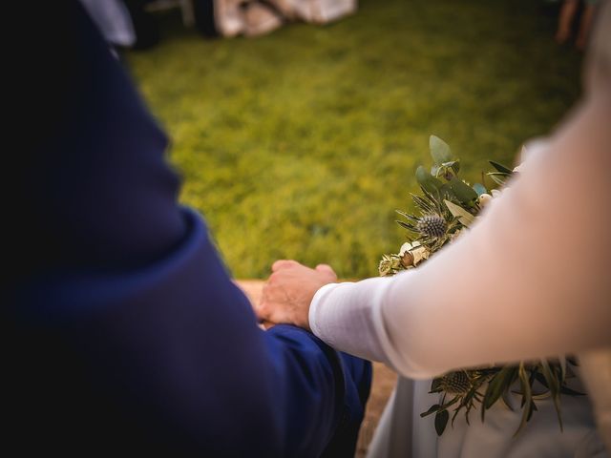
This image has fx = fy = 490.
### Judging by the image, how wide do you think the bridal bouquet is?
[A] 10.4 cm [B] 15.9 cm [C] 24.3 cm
[C]

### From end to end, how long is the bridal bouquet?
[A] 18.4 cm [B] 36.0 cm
[B]

